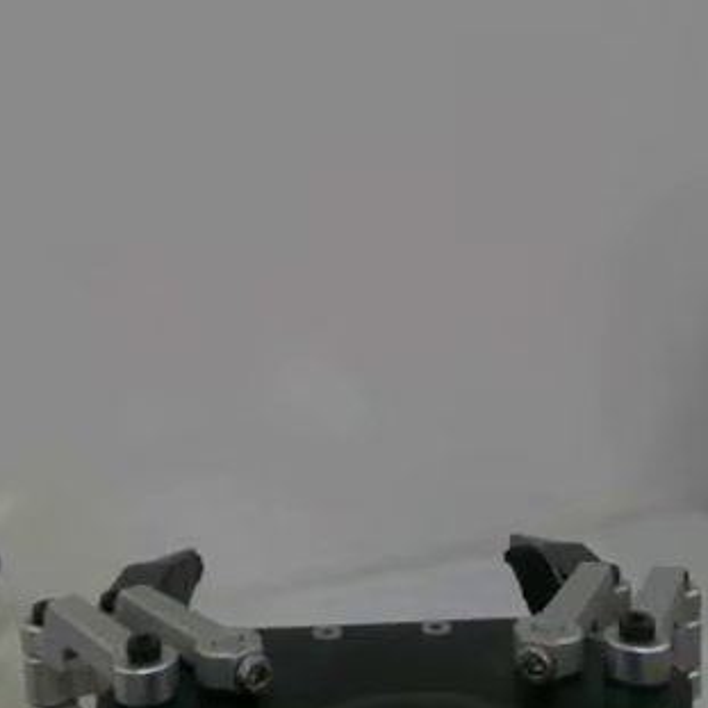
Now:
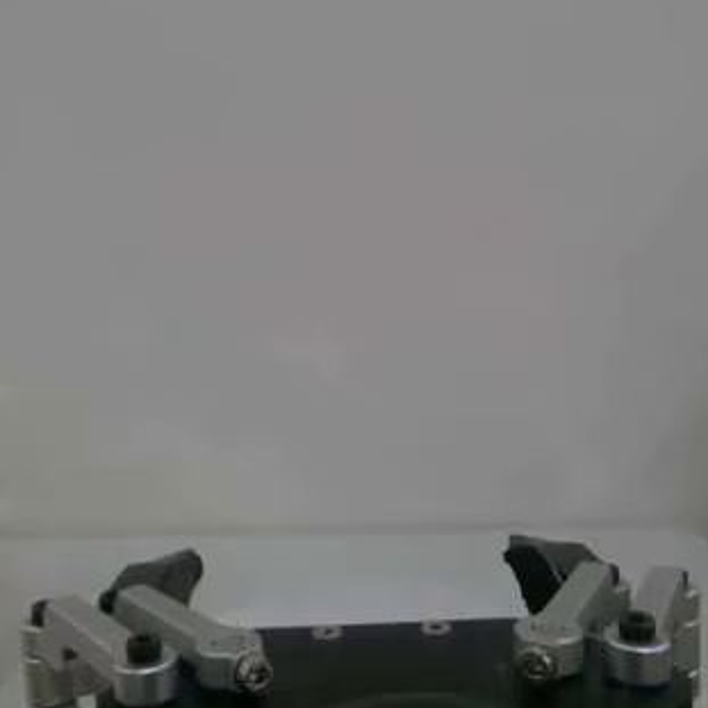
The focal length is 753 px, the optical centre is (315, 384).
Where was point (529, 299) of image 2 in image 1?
[507, 317]
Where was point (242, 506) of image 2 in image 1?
[261, 566]
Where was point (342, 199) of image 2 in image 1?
[312, 250]
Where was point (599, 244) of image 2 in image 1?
[564, 254]
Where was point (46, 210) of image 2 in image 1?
[23, 307]
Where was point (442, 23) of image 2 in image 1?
[380, 71]
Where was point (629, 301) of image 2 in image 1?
[602, 303]
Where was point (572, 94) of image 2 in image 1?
[514, 118]
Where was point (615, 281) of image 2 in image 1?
[586, 286]
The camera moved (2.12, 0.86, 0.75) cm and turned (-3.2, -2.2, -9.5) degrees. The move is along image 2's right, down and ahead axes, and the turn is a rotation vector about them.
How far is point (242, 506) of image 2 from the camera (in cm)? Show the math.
In image 1: (261, 566)
Lens distortion: small
Without the rotation = (261, 566) rotated by (3.2, 2.2, 9.5) degrees = (265, 513)
Parallax in x = 265 - 242 = 23 px
Pixels from centre = 265 - 315 = -50 px
Depth = (focal length * move right - pixels from centre * move ahead) / parallax = (753 * 2.12 - (-50) * 0.75) / 23 = (1596.36 - (-37.5)) / 23 = 1633.86 / 23 = 71.0 cm
